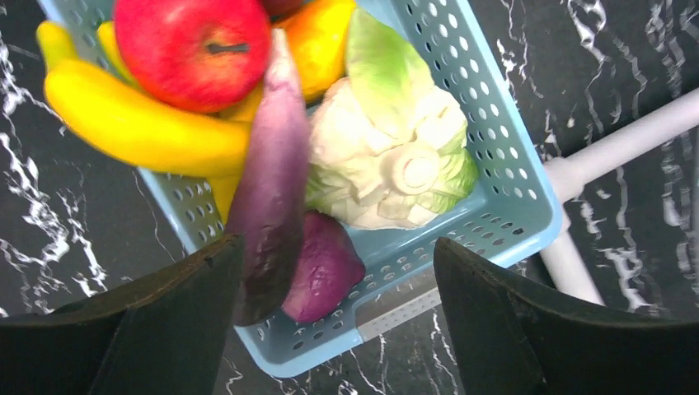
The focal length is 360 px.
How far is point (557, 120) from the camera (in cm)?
29.1
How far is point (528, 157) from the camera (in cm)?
21.1
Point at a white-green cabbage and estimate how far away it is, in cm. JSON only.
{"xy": [387, 157], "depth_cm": 20.7}
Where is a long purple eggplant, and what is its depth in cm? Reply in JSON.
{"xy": [273, 182], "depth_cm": 19.3}
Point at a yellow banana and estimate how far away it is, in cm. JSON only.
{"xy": [141, 123], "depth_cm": 17.7}
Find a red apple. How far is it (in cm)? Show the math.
Location: (194, 49)
Edges: (120, 56), (268, 56)
Size in pixels = 268 - 120 = 148 px
Real size ~ 7.0 cm
Distance from the camera = focal length * real size / size in pixels = 360 * 7.0 / 148 = 17.0 cm
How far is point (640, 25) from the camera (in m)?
0.284
